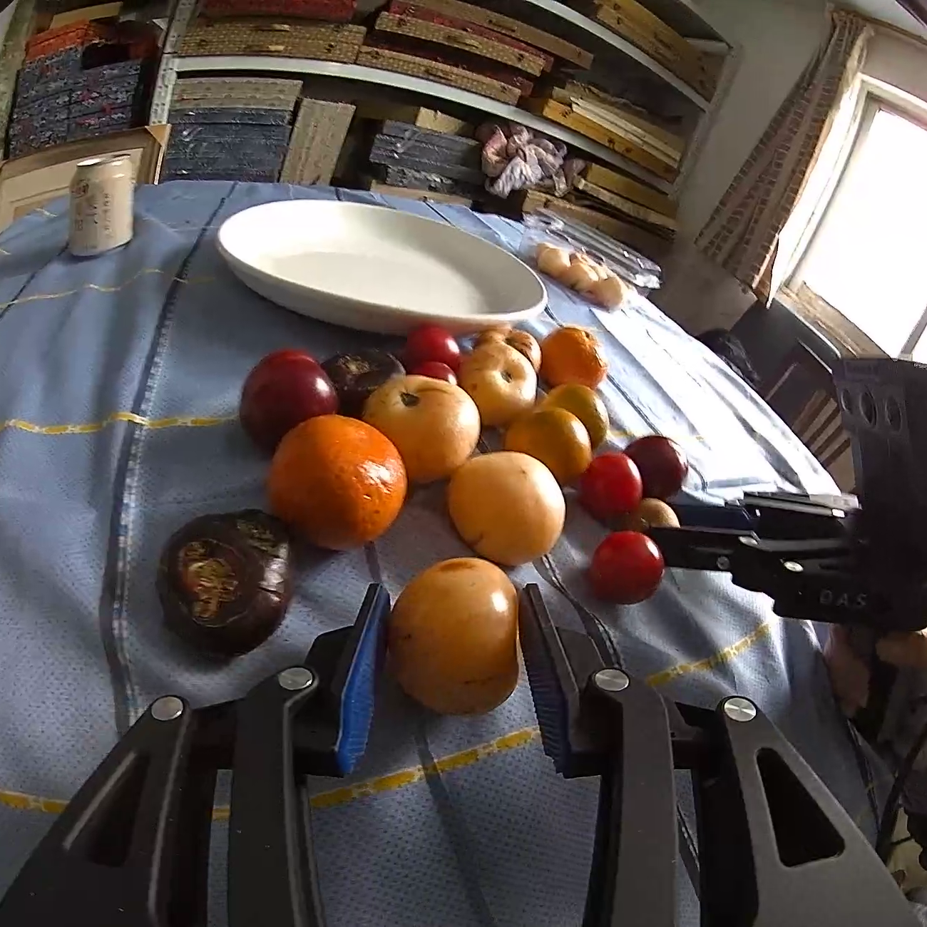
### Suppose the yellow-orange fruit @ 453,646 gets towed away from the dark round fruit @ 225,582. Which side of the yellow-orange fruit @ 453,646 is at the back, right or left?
left

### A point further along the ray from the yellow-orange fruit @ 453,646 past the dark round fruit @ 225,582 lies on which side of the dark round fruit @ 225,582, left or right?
left

